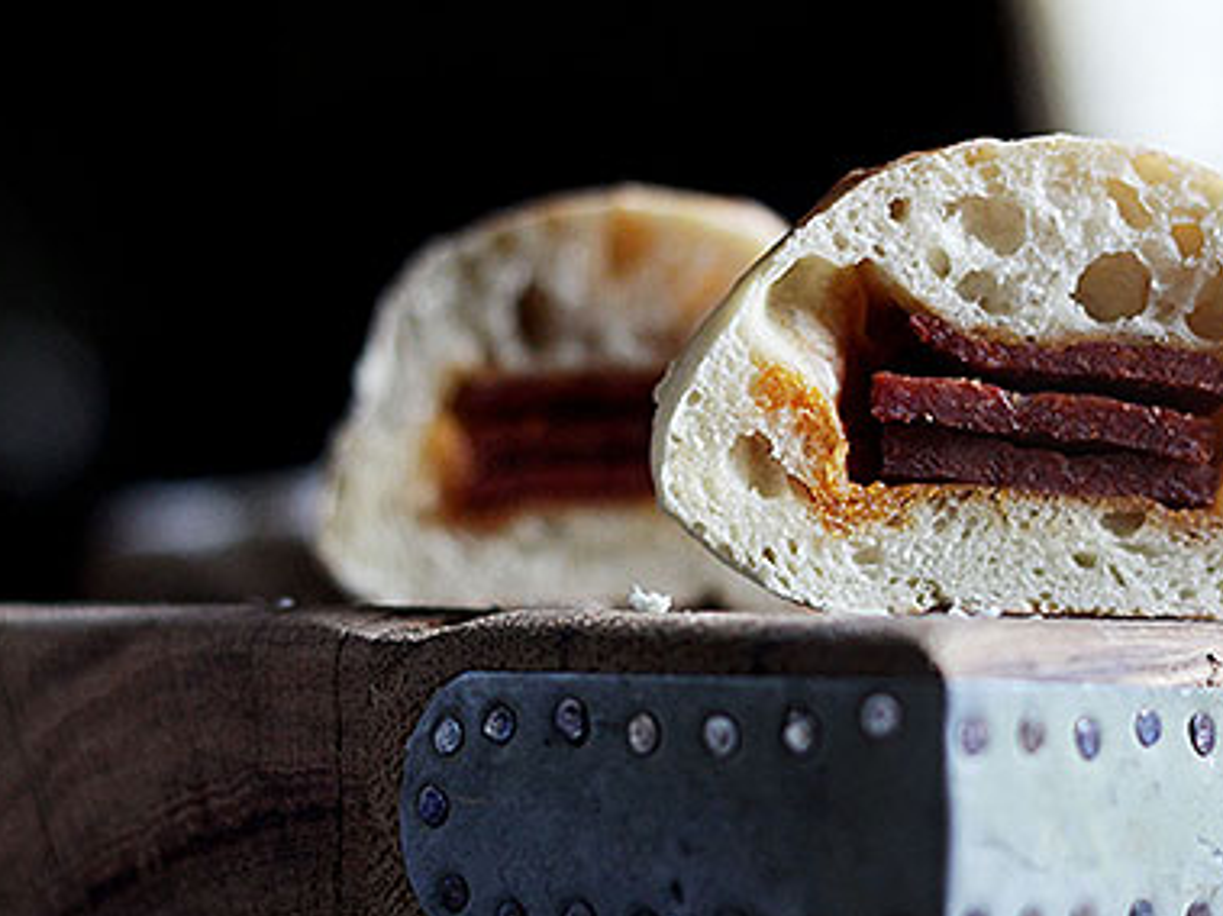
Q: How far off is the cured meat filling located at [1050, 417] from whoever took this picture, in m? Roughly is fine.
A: about 0.42 m
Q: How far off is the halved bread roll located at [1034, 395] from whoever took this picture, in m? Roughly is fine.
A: about 0.42 m
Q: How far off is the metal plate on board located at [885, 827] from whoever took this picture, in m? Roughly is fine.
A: about 0.36 m
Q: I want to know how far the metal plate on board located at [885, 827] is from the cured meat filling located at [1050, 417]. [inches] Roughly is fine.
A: about 3 in
